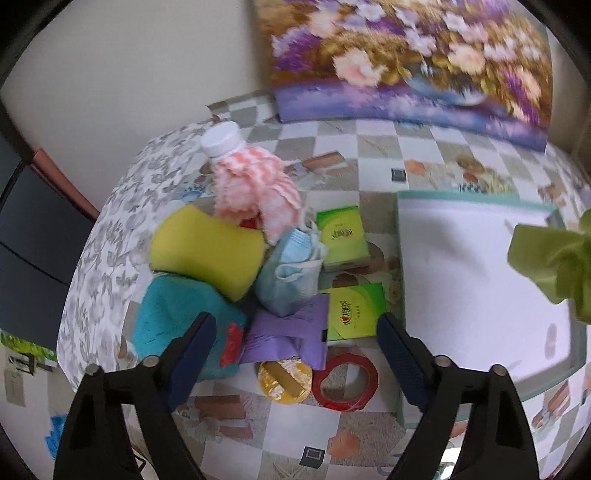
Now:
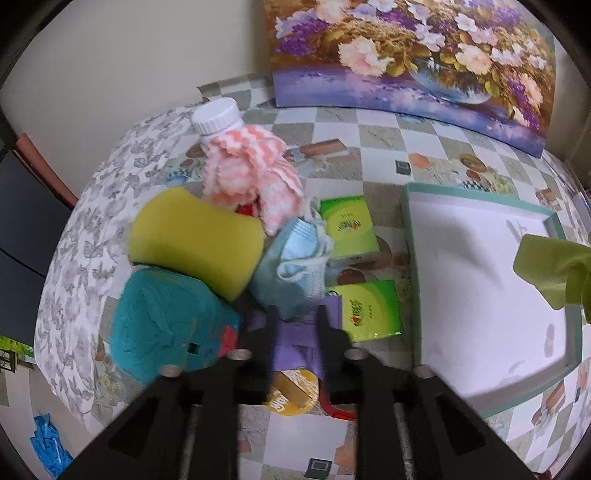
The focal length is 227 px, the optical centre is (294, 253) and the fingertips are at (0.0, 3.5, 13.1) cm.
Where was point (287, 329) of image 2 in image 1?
[280, 322]
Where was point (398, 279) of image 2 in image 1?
[388, 282]
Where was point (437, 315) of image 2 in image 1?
[425, 314]
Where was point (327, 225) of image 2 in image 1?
[321, 234]
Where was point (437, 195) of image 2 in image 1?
[430, 201]
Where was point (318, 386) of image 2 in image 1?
[312, 378]
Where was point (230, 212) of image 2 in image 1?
[235, 226]
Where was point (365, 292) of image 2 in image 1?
[354, 294]
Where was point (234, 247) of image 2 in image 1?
[238, 256]
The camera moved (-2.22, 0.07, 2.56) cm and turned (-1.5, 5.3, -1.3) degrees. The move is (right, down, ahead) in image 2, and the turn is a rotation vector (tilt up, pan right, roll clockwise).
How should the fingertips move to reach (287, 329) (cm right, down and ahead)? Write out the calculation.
In image 1: (280, 322)
Lens distortion: small
Corrected for the turn = (280, 322) rotated by (1.5, -5.3, 1.3) degrees = (257, 316)
Parallax in x = 257 - 287 = -30 px
Pixels from centre = 257 - 294 = -37 px
Depth = (focal length × move right - pixels from centre × move ahead) / parallax = (227 × (-2.22) - (-37) × 2.56) / (-30) = (-503.94 - (-94.72)) / (-30) = -409.22 / (-30) = 13.6 cm
Right of the camera = (x - centre x) × depth / focal length = (287 - 294) × 13.6 / 227 = -0.4 cm
Down from the camera = (y - centre y) × depth / focal length = (329 - 253) × 13.6 / 227 = 4.6 cm
From the fingertips = (right, down, depth) - fingertips = (-0.4, 4.6, 13.6) - (0.0, 3.5, 13.1) = (-0.4, 1.1, 0.5) cm
Between the fingers? maybe
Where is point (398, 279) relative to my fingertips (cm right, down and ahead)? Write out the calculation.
In image 1: (388, 282)
Lens distortion: small
Corrected for the turn = (388, 282) rotated by (1.5, -5.3, 1.3) degrees = (363, 277)
Parallax in x = 363 - 398 = -35 px
Pixels from centre = 363 - 294 = 69 px
Depth = (focal length × move right - pixels from centre × move ahead) / parallax = (227 × (-2.22) - 69 × 2.56) / (-35) = (-503.94 - 176.64) / (-35) = -680.58 / (-35) = 19.4 cm
Right of the camera ≈ 9.6 cm
Down from the camera ≈ 2.4 cm
From the fingertips = (right, down, depth) - fingertips = (9.6, 2.4, 19.4) - (0.0, 3.5, 13.1) = (9.6, -1.1, 6.3) cm
Between the fingers? no
